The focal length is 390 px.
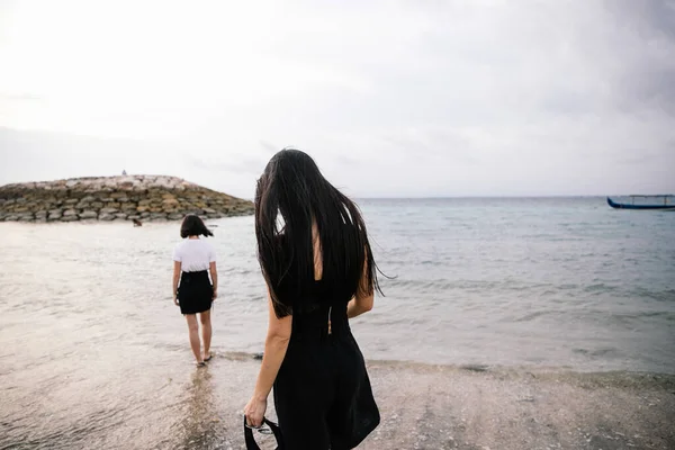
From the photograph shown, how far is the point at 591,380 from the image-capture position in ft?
16.1

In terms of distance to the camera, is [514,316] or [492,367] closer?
[492,367]

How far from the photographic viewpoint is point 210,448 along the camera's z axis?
3521 mm

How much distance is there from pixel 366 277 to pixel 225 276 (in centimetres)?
1160

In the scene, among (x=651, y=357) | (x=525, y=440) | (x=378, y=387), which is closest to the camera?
(x=525, y=440)

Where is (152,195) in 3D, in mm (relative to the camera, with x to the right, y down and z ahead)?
(-18430, -2969, 38500)

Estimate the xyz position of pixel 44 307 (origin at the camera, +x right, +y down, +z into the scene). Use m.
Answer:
(-6.28, 1.77, 8.28)

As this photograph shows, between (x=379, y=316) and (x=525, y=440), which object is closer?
(x=525, y=440)

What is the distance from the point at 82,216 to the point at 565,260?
117ft

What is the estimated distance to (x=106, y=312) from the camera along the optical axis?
27.0 ft

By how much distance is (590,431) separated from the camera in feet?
12.2

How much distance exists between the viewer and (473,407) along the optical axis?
4.21 meters

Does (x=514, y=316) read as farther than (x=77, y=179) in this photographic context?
No

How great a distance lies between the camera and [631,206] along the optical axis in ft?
187

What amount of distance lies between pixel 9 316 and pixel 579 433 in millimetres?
9609

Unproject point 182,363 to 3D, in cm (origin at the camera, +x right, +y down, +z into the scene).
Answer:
(-223, 200, 557)

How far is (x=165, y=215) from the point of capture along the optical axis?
3444 cm

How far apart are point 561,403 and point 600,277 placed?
10.0m

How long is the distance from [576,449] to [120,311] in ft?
27.6

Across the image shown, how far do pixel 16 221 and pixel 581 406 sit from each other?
1606 inches

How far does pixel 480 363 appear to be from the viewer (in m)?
5.71

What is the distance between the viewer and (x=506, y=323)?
7867 mm

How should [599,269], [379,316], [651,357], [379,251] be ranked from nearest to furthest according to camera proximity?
[651,357]
[379,316]
[599,269]
[379,251]
